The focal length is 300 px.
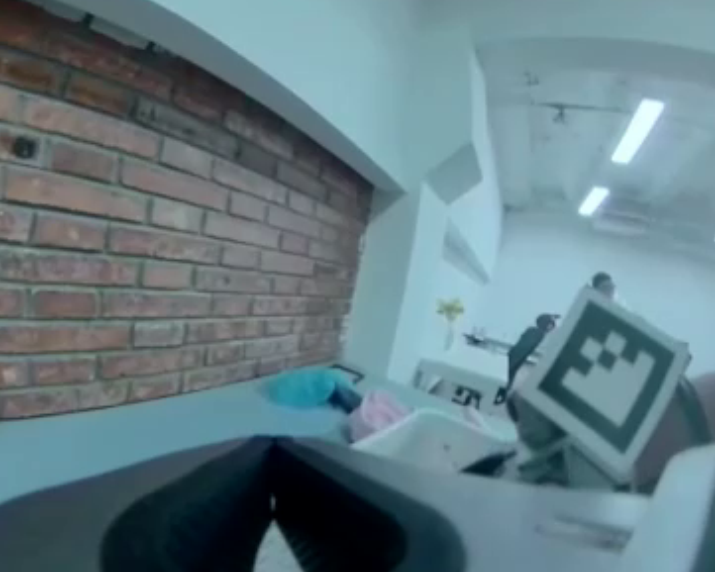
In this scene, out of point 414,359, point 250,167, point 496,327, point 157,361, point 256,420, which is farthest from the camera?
point 496,327

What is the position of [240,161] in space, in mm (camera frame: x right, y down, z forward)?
(-245, -281, 595)

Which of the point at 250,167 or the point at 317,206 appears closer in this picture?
the point at 250,167

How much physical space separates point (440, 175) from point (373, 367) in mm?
768

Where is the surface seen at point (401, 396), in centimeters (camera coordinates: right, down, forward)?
(14.2, 33.4, 90.5)

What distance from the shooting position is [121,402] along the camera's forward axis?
1.395 feet

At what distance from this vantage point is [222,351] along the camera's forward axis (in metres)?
0.642

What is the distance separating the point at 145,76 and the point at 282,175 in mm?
398

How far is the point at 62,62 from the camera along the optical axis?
238 mm

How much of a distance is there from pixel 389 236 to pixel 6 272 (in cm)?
110.3

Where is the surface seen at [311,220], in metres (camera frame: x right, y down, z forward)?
(-0.129, -0.194, 0.864)

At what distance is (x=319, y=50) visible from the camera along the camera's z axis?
56.9 cm

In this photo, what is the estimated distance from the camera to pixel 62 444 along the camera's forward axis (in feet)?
0.888

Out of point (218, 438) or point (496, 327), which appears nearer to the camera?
point (218, 438)

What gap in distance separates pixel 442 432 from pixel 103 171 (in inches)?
23.47

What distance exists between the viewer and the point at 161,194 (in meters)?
0.445

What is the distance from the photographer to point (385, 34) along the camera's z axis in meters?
0.833

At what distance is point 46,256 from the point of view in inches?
11.15

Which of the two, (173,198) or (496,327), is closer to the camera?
(173,198)

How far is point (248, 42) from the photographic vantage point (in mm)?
403

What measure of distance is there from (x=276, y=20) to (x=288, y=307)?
69.4 cm

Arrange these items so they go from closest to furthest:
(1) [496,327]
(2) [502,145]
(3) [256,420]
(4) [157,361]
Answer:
(4) [157,361] → (3) [256,420] → (2) [502,145] → (1) [496,327]

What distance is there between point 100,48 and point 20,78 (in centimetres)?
14.0
